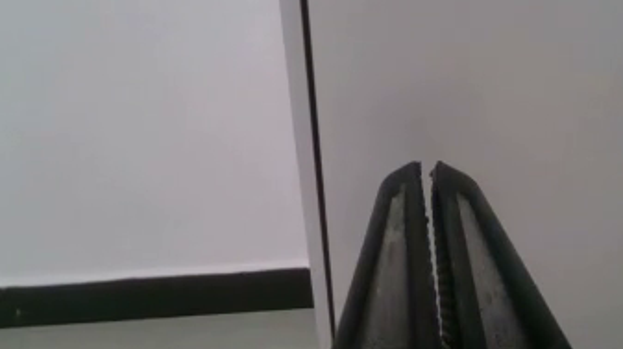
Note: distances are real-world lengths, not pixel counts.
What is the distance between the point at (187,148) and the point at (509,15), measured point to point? 41.0cm
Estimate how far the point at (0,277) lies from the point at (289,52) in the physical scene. 58.9cm
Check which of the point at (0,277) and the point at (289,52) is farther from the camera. The point at (0,277)
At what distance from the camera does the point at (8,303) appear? 72.4cm
